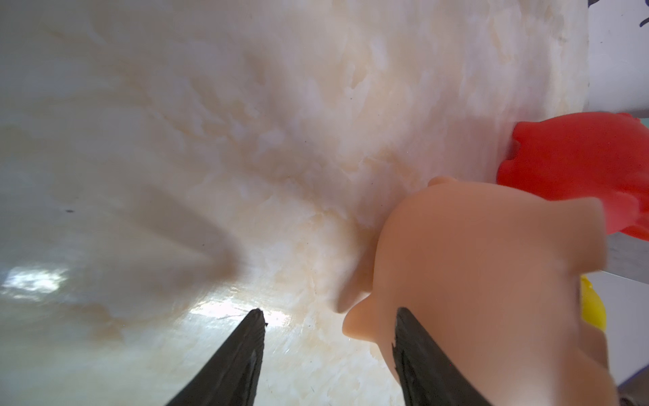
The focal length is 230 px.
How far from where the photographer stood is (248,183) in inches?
3.97

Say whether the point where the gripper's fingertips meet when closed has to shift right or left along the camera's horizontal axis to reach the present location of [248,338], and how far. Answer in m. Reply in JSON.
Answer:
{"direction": "left", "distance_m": 0.028}

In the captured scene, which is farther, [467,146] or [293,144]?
[467,146]

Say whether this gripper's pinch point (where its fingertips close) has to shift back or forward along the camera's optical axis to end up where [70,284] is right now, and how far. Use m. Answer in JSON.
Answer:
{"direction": "back", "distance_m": 0.020}

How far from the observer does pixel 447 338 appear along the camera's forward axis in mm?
95

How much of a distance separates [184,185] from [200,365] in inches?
3.16

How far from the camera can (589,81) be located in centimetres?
43.8

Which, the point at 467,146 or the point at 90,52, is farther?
the point at 467,146

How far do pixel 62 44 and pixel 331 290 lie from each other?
0.483 feet

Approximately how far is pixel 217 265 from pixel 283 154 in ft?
0.181

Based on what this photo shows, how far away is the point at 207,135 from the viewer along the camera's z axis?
0.088 meters

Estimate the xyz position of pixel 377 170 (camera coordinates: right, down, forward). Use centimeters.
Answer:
(3.2, -1.5, 14.5)

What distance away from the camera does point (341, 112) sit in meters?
0.121

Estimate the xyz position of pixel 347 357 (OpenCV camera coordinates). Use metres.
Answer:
(0.015, 0.113, 0.169)

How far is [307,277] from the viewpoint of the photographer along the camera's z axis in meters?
0.131

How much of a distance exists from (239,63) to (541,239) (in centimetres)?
13.7

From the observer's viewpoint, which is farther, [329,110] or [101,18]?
[329,110]

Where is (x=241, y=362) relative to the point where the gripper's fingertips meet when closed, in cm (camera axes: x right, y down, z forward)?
(-2.8, 0.0, -2.2)

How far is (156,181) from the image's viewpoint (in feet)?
0.269

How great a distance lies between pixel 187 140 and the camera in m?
0.085

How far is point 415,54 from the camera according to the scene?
14.2 cm

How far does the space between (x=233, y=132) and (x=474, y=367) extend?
0.427 ft

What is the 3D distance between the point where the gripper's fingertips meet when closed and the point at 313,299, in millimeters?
44

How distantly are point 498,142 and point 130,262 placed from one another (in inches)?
11.96

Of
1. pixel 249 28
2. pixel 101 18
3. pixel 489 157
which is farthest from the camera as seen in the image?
pixel 489 157

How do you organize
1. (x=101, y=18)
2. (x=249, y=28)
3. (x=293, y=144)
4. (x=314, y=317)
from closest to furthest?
(x=101, y=18) → (x=249, y=28) → (x=293, y=144) → (x=314, y=317)

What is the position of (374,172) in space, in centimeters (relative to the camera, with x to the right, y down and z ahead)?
(3.0, -1.3, 14.4)
